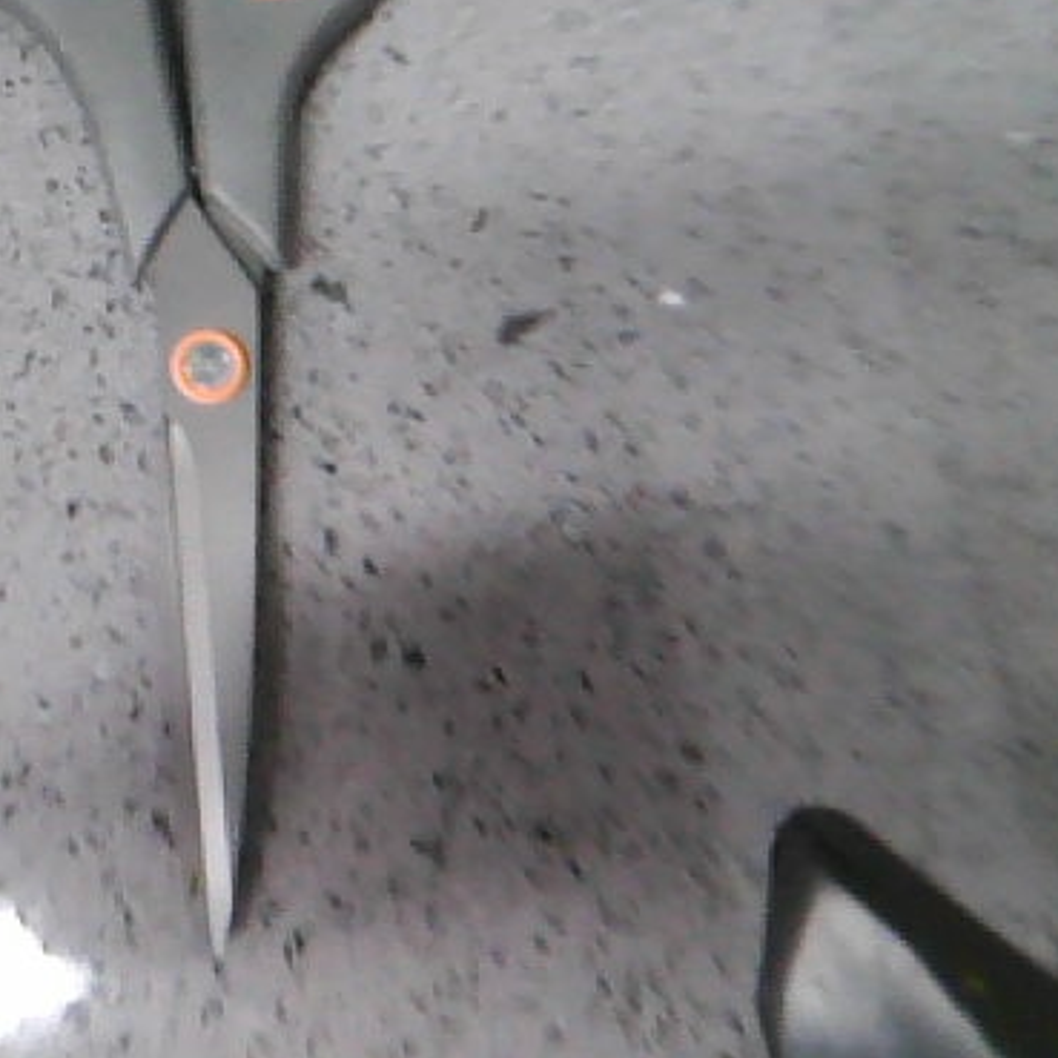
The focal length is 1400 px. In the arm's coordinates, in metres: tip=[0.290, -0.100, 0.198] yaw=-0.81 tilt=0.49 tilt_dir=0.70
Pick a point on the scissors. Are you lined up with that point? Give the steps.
Scissors: at (207, 299)
Going straight down, the gripper lands at: (360, 820)
Error right in the picture ~ -0.020 m
Error up in the picture ~ 0.077 m
Picture right, in the arm's axes = (cos(yaw), sin(yaw)) = (cos(-0.81), sin(-0.81)) = (0.689, -0.724)
Picture up, in the arm's axes = (-sin(yaw), cos(yaw)) = (0.724, 0.689)
Move = error right * picture right + error up * picture up = -0.020 * (0.689, -0.724) + 0.077 * (0.724, 0.689) = (0.042, 0.068) m
Target = tip + move = (0.290, -0.100) + (0.042, 0.068) = (0.332, -0.032) m
Distance to move = sqrt(0.042**2 + 0.068**2) = 0.080 m
Lined up (within 0.02 m)? 0.080 >= 0.02, so no
